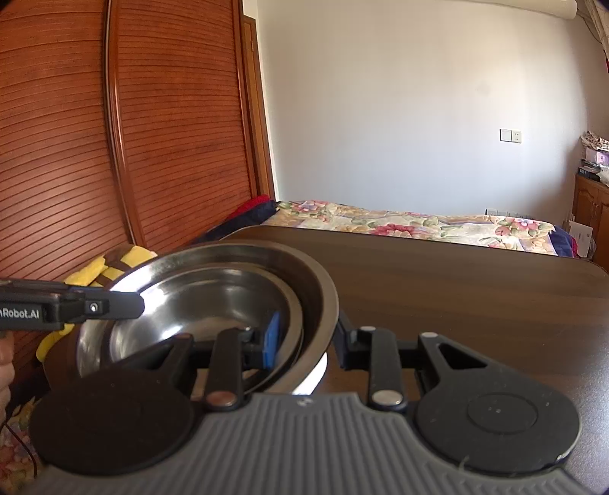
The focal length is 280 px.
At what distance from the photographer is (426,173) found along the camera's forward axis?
1.885 metres

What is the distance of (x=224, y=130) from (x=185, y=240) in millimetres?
533

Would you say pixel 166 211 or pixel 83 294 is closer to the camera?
pixel 83 294

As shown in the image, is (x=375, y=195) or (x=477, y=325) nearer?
(x=477, y=325)

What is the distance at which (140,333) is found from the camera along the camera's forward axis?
16.3 cm

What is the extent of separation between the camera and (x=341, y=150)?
2114 millimetres

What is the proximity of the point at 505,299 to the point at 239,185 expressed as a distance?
4.084 ft

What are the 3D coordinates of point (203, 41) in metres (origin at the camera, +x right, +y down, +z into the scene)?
(-0.456, -0.926, 0.926)

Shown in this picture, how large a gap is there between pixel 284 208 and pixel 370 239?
103.3 cm

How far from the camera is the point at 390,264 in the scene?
1.185 ft

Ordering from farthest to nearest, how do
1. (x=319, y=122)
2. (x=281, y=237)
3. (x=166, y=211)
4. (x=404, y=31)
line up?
(x=319, y=122), (x=404, y=31), (x=166, y=211), (x=281, y=237)

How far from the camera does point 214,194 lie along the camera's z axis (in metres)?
1.168

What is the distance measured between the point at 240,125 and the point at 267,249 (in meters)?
1.272

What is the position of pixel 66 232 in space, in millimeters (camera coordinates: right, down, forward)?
(-733, -54, 620)

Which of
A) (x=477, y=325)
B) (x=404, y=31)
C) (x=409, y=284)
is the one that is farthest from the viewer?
(x=404, y=31)

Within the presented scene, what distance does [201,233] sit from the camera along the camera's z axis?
1.126 m

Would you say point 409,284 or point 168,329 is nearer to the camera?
point 168,329

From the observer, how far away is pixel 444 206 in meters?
1.916

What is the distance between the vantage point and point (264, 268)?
17.9 cm

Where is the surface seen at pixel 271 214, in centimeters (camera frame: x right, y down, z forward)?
(-17.1, -17.5, 134.8)

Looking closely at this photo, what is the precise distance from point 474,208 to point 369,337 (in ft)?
7.005

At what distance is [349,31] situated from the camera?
5.437ft

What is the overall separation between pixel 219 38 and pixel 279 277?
1366 mm
